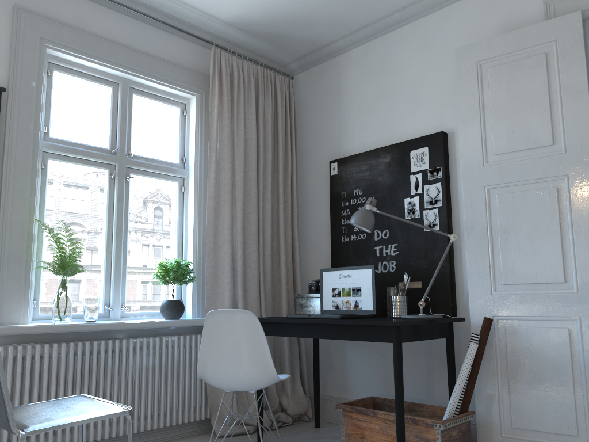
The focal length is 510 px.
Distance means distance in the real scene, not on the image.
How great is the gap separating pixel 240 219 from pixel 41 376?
1525mm

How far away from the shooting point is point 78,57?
3.12 metres

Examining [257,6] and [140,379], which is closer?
[140,379]

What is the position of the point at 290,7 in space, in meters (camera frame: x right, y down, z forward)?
(-0.03, -1.50, 3.44)

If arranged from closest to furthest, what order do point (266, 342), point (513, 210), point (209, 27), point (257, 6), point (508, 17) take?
1. point (266, 342)
2. point (513, 210)
3. point (508, 17)
4. point (257, 6)
5. point (209, 27)

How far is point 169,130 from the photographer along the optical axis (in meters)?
3.67

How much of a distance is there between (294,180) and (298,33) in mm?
1084

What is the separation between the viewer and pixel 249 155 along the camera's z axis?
12.1 feet

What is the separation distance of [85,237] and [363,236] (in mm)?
1816

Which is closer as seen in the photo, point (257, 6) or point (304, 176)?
point (257, 6)

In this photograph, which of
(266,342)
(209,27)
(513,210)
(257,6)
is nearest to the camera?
(266,342)

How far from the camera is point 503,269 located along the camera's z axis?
2749 mm

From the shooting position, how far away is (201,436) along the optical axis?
3.30 metres

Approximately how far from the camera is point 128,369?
299 centimetres

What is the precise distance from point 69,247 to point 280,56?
221 centimetres

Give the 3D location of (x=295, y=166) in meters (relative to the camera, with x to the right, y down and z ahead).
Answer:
(0.01, -0.50, 4.03)

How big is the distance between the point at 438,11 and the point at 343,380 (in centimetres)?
260

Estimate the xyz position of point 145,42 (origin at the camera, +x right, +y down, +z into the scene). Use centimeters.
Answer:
(-101, -128, 346)

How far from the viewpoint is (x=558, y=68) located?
8.84 ft

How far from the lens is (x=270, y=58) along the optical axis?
414cm

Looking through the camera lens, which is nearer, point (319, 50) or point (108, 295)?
point (108, 295)

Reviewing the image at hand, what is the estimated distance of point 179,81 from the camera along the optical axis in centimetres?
360

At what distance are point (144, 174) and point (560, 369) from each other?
2738mm
